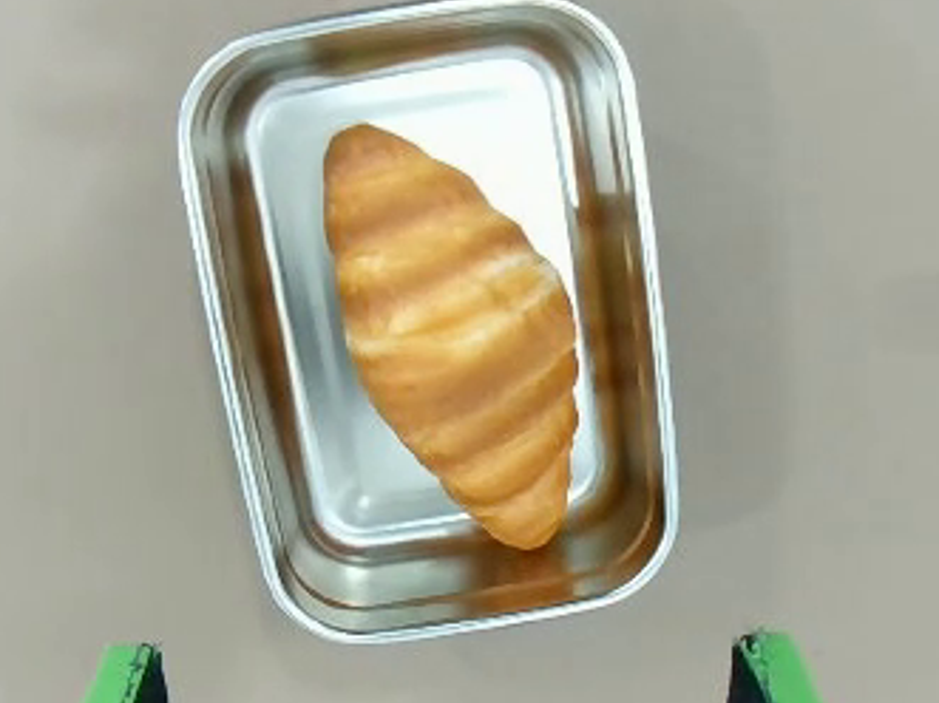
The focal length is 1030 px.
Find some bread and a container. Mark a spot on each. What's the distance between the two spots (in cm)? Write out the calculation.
Bread: pixel (460, 333), depth ≈ 29.6 cm
Container: pixel (512, 86), depth ≈ 31.9 cm
Difference in the image plane ≈ 8.2 cm
Depth difference = 31.9 - 29.6 = 2.3 cm
Straight-line distance = √(difference in the image plane² + depth difference²) = √(8.2² + 2.3²) = 8.5 cm
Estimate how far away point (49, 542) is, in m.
0.36
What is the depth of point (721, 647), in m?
0.38
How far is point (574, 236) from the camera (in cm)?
33.0
